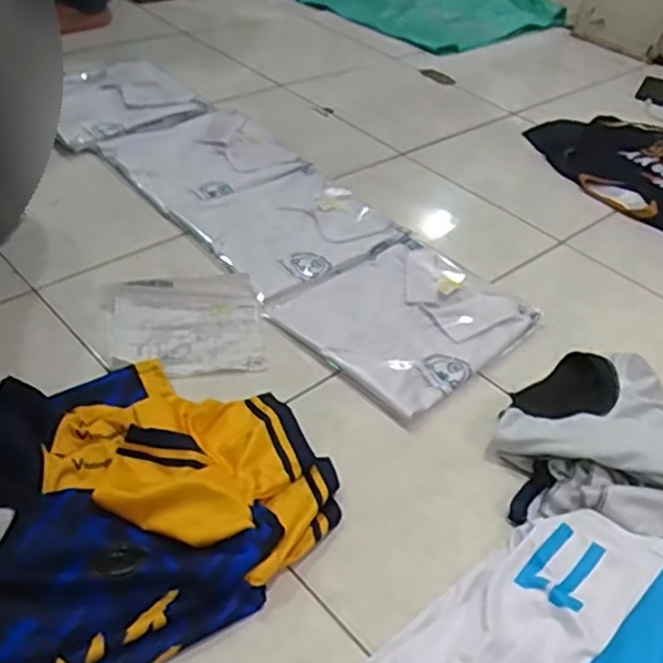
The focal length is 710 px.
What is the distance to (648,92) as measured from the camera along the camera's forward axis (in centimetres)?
173.2

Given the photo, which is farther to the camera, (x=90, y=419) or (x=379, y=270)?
(x=379, y=270)

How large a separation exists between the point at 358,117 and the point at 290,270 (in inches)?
25.13

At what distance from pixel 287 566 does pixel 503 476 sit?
0.928 ft

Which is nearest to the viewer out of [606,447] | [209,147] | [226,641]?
[226,641]

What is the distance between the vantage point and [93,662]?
2.039 feet

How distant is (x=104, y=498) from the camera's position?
0.70 meters

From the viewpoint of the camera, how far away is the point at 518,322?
103.4 centimetres

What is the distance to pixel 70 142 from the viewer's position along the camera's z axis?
1.14 metres

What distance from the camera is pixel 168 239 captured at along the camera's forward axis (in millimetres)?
1079

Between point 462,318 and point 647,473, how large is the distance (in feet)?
1.09

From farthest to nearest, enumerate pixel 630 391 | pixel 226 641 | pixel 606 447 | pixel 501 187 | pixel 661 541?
pixel 501 187, pixel 630 391, pixel 606 447, pixel 661 541, pixel 226 641

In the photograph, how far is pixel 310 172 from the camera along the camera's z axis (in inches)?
49.76

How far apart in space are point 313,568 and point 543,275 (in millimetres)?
654

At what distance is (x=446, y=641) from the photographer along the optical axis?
2.206ft

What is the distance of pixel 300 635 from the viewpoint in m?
0.68

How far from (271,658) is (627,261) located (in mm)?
866

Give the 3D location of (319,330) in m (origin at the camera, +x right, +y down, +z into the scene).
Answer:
(-0.017, -0.002, 0.964)

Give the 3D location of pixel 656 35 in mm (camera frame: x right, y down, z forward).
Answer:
(829, -757, 1816)

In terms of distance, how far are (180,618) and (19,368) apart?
0.37 meters

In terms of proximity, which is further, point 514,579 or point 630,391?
point 630,391

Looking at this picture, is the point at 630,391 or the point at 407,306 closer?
the point at 630,391

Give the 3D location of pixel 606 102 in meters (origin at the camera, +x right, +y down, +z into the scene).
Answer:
(0.635, -0.528, 1.639)
